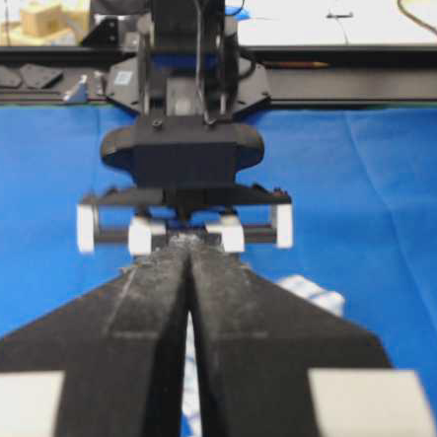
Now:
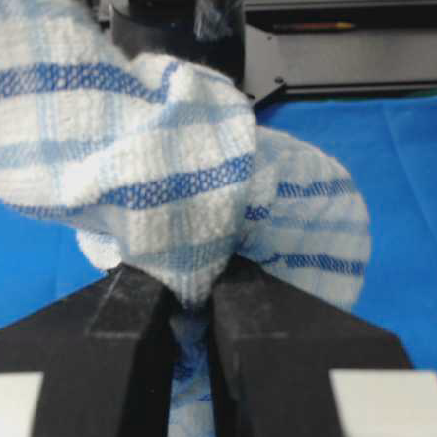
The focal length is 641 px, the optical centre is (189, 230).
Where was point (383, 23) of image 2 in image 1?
[350, 63]
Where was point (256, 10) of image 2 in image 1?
[251, 50]
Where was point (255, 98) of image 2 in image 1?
[246, 104]
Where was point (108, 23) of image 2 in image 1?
[132, 53]
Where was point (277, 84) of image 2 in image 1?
[263, 96]
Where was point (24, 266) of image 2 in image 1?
[65, 205]
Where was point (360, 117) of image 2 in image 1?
[327, 121]
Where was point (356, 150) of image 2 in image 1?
[323, 141]
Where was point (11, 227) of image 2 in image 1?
[54, 182]
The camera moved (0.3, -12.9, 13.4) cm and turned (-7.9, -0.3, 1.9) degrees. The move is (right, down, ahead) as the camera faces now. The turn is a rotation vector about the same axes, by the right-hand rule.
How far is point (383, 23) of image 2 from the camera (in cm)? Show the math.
Same point in image 1: (350, 63)
Lens distortion: small
With the camera's turn undone = (350, 63) rotated by (7.9, 0.3, -1.9) degrees = (354, -42)
Parallax in y = -42 - 23 = -65 px
Pixels from centre = -42 - 230 = -272 px
Depth = (focal length * move down - pixels from centre * move ahead) / parallax = (641 * (-12.9) - (-272) * 13.4) / (-65) = (-8268.9 - (-3644.8)) / (-65) = -4624.1 / (-65) = 71.1 cm
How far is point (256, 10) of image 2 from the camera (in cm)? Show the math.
Same point in image 1: (251, 50)
Lens distortion: small
With the camera's turn undone = (251, 50) rotated by (7.9, 0.3, -1.9) degrees = (250, -52)
Parallax in y = -52 - 10 = -62 px
Pixels from centre = -52 - 230 = -282 px
Depth = (focal length * move down - pixels from centre * move ahead) / parallax = (641 * (-12.9) - (-282) * 13.4) / (-62) = (-8268.9 - (-3778.8)) / (-62) = -4490.1 / (-62) = 72.4 cm
